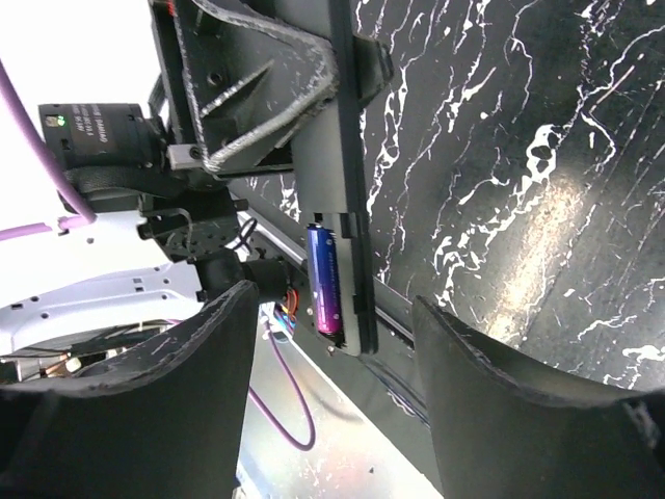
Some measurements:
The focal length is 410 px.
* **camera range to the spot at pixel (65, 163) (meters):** 0.223
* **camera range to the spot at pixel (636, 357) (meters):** 0.283
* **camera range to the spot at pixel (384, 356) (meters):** 0.465
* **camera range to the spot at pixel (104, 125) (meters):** 0.231
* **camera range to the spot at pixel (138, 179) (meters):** 0.245
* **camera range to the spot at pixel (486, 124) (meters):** 0.351
